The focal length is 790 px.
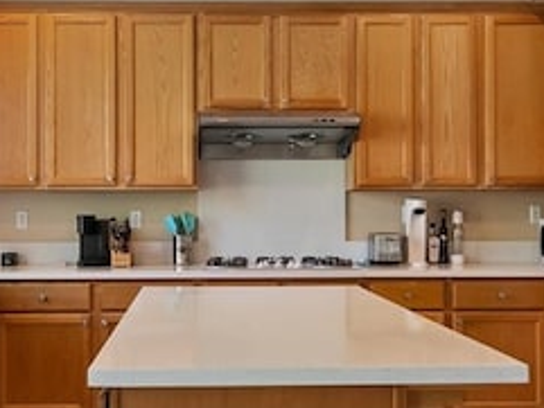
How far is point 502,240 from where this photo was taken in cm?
481

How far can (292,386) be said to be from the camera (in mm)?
1569

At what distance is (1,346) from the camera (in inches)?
158

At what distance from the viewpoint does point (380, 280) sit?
4.13 m

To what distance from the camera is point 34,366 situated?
4030 millimetres

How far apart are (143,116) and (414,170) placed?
154cm

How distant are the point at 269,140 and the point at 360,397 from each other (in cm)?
302

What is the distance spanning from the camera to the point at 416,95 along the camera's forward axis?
4446mm

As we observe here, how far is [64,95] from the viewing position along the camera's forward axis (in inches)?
170

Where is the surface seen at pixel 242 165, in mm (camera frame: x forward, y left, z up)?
(4679, 177, 229)

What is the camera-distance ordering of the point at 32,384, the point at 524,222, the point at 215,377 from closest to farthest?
the point at 215,377 < the point at 32,384 < the point at 524,222

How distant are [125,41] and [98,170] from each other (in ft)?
2.38

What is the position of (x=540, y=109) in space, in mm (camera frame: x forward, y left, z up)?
(4500, -1507, 537)

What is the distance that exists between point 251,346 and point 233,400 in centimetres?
16

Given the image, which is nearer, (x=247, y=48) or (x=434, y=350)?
(x=434, y=350)

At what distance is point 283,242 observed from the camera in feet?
15.4

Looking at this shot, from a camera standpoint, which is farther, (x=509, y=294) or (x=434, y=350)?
(x=509, y=294)

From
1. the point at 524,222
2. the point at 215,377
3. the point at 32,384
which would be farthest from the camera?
the point at 524,222

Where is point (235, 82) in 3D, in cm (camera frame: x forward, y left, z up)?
(435, 20, 68)

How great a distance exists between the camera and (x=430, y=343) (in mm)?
1772

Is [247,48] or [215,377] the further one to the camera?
[247,48]

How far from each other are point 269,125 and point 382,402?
2873 mm

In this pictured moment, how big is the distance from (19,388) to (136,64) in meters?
1.82
